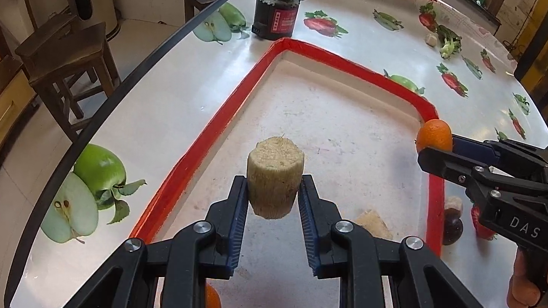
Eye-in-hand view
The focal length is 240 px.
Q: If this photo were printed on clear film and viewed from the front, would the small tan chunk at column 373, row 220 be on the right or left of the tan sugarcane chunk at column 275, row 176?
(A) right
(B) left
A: A
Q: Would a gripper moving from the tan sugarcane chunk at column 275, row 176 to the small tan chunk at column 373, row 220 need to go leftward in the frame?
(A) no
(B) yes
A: A
